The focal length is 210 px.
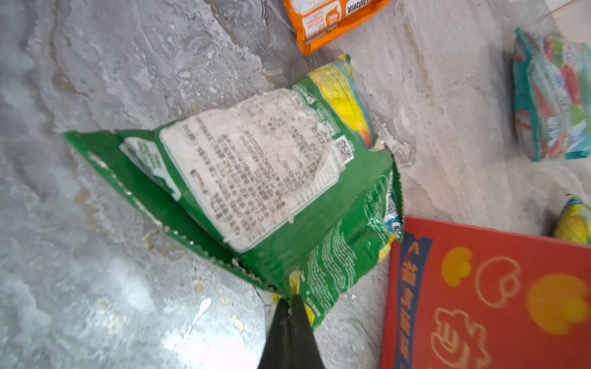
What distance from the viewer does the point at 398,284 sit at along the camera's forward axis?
6.17 inches

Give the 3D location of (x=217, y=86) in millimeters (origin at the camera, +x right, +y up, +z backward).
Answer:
(-43, 59, -125)

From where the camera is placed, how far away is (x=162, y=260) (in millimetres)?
116

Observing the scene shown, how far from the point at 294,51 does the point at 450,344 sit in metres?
0.190

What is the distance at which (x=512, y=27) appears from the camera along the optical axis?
23.5 centimetres

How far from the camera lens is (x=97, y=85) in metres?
0.105

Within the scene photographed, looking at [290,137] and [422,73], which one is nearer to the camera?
[290,137]

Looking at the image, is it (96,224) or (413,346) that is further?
(413,346)

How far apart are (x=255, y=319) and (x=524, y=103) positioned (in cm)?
33.2

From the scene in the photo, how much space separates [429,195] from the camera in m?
0.192

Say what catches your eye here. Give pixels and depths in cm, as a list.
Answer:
- green snack pouch (256, 179): 9.3 cm
- orange pouch (333, 19): 13.2 cm

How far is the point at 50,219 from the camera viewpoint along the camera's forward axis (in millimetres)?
99

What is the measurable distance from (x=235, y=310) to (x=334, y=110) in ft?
0.424

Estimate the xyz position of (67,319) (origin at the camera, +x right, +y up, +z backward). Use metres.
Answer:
(-0.110, -0.060, -0.102)

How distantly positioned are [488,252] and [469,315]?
3.2 centimetres

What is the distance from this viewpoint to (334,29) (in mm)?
126

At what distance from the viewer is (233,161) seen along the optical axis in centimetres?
9.1
